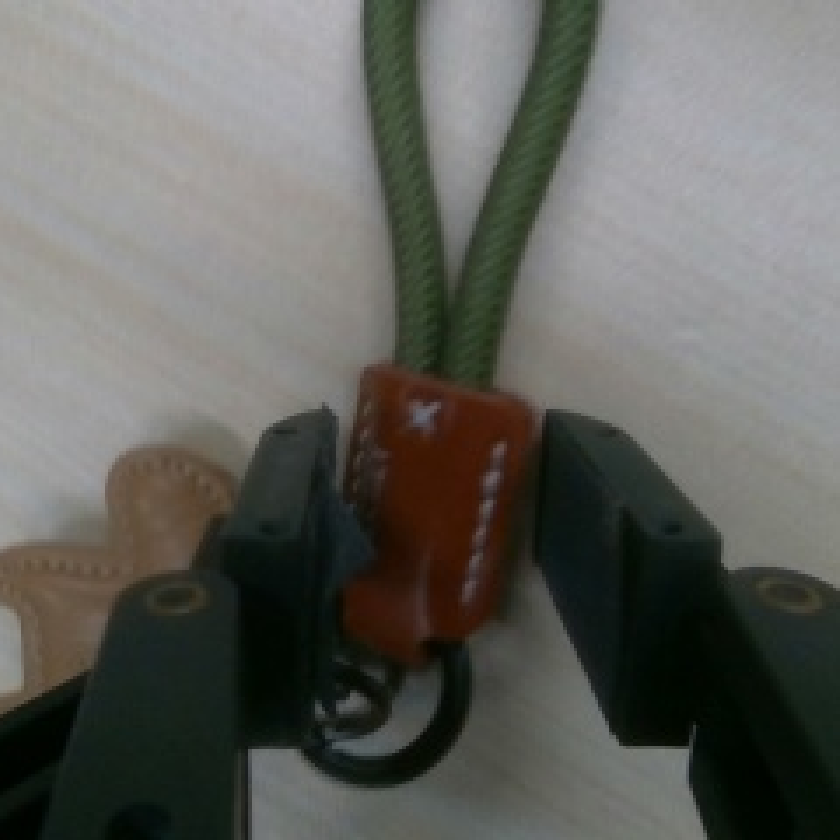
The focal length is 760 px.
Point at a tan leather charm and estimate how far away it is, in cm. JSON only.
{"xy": [57, 582], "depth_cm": 11.2}
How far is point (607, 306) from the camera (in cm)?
10.5
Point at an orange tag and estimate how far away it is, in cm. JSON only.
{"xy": [439, 435], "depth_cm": 10.0}
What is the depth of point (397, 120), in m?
0.098
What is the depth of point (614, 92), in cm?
10.0
